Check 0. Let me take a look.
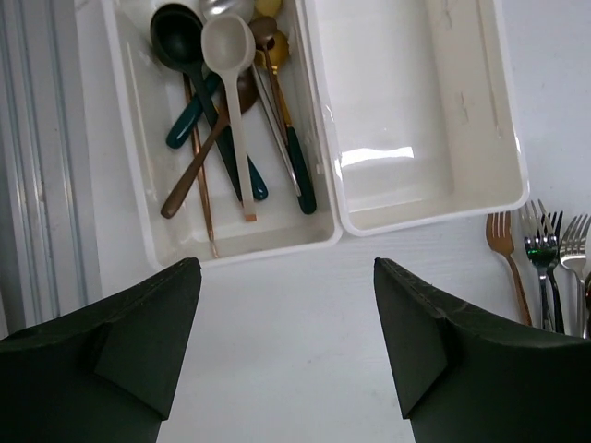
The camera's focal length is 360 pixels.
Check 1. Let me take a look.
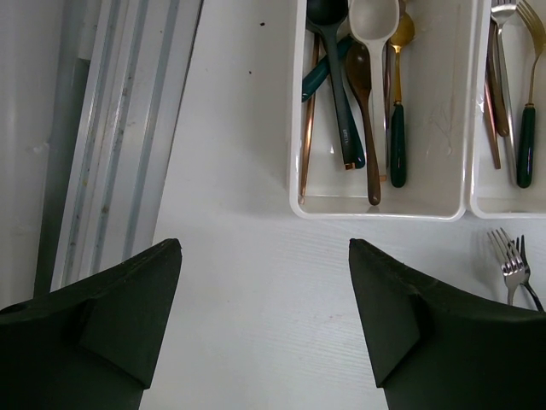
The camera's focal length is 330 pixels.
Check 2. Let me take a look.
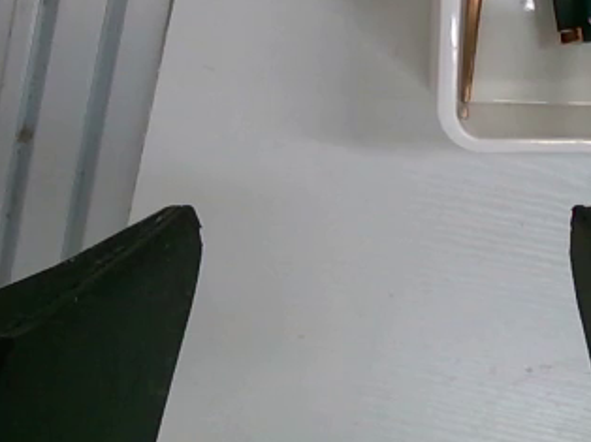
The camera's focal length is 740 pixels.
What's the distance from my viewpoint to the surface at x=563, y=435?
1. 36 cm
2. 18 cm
1
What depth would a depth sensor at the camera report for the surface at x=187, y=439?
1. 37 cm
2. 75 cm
1
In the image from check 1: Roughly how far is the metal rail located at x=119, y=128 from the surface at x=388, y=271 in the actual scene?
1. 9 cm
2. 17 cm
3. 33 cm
3
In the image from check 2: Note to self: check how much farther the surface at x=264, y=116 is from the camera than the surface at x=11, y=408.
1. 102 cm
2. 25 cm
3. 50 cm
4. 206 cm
2
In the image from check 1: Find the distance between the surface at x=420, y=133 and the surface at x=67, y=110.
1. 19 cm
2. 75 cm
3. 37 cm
3
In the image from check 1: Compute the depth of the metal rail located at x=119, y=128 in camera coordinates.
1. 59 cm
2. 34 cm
2
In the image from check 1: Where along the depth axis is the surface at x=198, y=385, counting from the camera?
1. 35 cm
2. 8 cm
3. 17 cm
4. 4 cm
1
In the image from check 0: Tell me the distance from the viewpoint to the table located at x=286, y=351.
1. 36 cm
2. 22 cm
1
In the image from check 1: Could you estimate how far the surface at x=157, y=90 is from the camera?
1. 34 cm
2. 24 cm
1
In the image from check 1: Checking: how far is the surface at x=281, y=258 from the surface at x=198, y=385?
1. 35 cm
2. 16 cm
2
